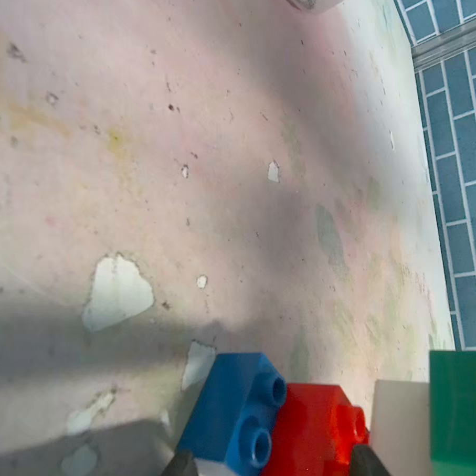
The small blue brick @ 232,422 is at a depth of 9.3 cm.
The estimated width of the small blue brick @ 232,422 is 2.3 cm.
